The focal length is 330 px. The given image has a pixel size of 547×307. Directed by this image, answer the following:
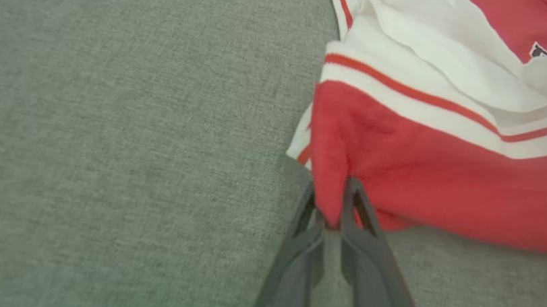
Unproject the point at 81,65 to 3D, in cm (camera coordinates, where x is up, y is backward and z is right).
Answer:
(3.5, -14.6, -7.6)

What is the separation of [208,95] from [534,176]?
0.473ft

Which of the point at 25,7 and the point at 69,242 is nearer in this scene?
the point at 69,242

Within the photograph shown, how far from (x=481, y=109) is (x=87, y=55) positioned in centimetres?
16.9

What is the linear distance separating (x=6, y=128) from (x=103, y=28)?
58mm

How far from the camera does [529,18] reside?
22.3 cm

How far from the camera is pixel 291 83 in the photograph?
15.4 centimetres

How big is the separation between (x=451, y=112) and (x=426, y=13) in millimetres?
68

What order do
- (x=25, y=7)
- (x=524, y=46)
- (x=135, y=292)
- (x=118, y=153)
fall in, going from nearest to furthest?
(x=135, y=292) < (x=118, y=153) < (x=25, y=7) < (x=524, y=46)

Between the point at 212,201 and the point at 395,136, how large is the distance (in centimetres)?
7.1

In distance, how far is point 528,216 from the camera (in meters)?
0.119

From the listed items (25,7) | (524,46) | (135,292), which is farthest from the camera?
(524,46)

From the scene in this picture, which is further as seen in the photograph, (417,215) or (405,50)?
(405,50)

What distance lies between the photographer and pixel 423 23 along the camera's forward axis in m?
0.161

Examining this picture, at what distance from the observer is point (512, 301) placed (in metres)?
0.112

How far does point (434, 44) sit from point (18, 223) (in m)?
0.180

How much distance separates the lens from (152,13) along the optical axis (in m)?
0.168

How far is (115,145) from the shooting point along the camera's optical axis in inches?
5.06

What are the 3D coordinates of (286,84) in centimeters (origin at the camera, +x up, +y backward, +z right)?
(3.1, -15.4, 0.7)

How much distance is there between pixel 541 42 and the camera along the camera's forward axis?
205 mm

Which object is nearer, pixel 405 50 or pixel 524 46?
pixel 405 50

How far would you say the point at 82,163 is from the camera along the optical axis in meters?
0.124

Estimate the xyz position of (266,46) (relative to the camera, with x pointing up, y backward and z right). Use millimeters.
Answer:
(52, -166, -3)
